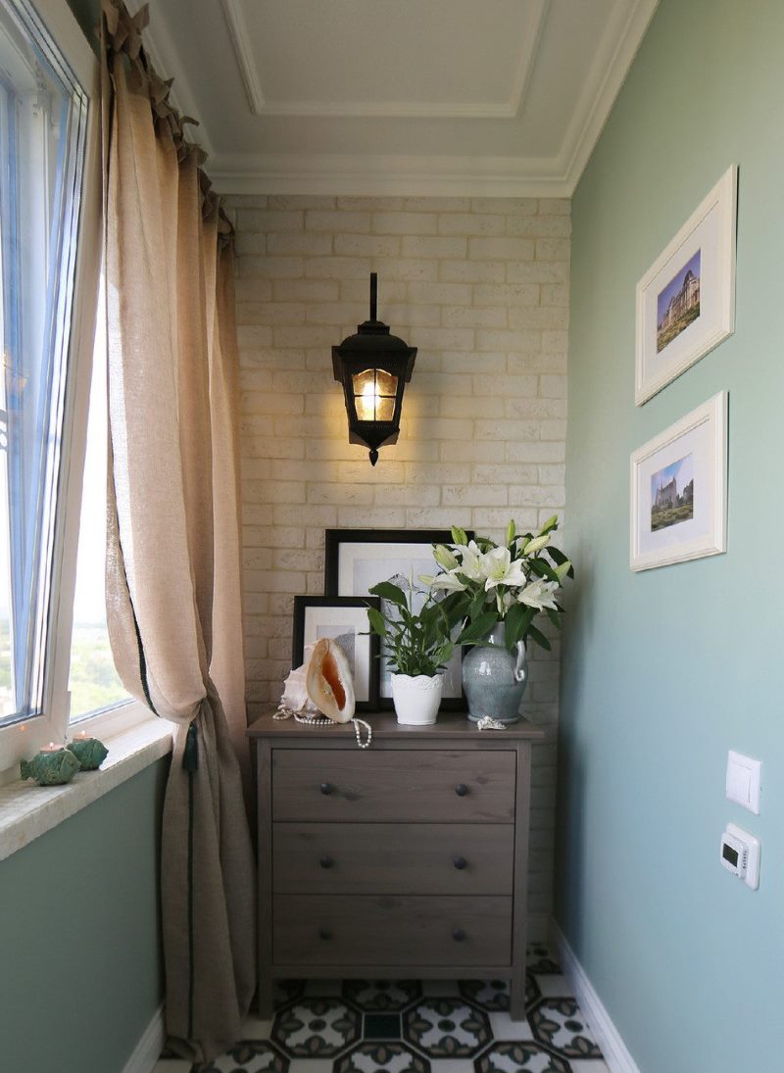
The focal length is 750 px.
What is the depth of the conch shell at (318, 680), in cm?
229.5
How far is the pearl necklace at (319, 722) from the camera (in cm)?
225.0
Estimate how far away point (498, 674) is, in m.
2.311
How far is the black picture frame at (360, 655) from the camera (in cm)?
252.5
